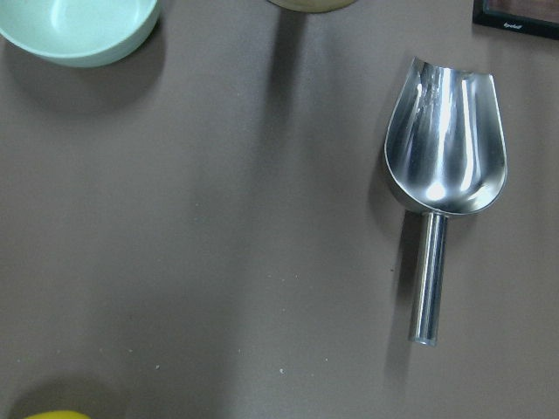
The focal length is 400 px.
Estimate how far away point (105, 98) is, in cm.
34.3
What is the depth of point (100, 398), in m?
0.31
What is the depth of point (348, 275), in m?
0.34
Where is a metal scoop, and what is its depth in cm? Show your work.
Location: (445, 148)
Opposite edges: (403, 204), (500, 190)
Span in pixels = √((500 - 403)² + (204 - 190)²) = 98 px
Actual span ≈ 7.4 cm
Depth = focal length · actual span / span in pixels = 400 · 7.4 / 98 = 30.2 cm
